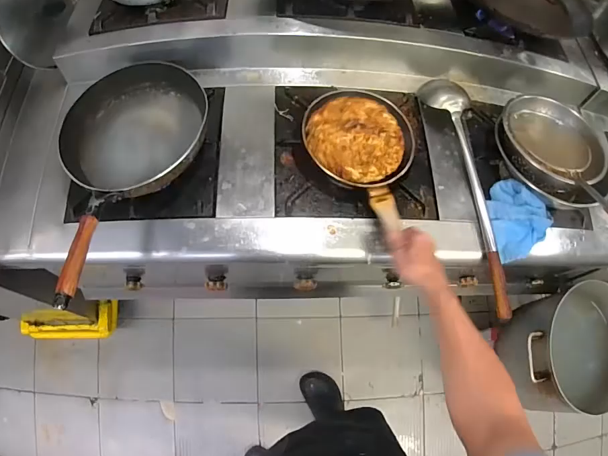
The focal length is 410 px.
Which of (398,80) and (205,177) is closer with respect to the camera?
(205,177)

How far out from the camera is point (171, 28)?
2.498 ft

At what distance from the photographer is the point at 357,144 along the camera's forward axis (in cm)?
73.5

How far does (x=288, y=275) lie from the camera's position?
0.817 m

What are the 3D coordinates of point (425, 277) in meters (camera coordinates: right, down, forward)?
(0.172, 0.067, 0.565)

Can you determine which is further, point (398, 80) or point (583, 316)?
point (583, 316)

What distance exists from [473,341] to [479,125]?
0.545 meters

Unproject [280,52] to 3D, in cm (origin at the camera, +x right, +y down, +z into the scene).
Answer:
(-4.8, -38.4, 83.8)

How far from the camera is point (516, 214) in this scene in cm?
70.7

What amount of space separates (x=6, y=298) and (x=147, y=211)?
906 millimetres

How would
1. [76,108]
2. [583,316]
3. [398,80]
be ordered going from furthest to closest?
[583,316]
[398,80]
[76,108]

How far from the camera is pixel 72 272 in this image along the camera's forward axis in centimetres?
49.6

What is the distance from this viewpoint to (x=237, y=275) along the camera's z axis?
83.9 cm

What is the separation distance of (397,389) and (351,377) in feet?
0.551

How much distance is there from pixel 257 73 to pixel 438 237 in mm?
497

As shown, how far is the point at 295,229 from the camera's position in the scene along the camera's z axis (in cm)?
156.9

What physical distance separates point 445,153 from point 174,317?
1.049 metres

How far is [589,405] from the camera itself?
2.427ft

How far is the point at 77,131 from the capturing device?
26.12 inches

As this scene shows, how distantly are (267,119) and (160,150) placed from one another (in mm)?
218

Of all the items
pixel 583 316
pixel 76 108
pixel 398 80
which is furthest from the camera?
pixel 583 316

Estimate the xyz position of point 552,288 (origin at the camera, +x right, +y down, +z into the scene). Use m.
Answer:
(0.674, 0.141, 0.961)
